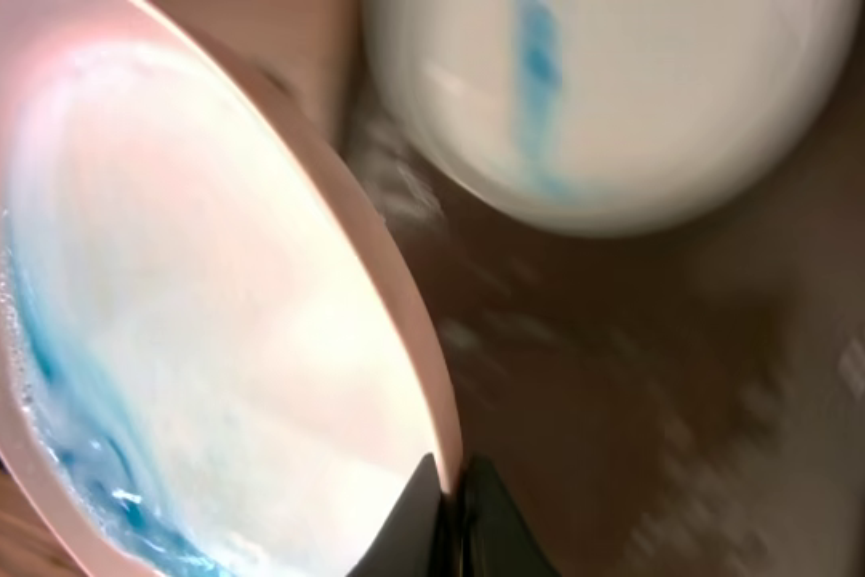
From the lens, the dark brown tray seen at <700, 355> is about 24.4 cm away.
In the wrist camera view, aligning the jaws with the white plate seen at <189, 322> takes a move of 7.3 cm to the left and 0.3 cm up.
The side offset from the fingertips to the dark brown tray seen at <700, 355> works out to 11.5 cm to the right.
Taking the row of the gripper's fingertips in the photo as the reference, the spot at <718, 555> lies below it.
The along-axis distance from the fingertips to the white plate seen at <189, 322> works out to 5.3 cm.
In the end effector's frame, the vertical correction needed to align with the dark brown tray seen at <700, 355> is 5.9 cm down.
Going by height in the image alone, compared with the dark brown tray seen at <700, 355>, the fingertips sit lower.
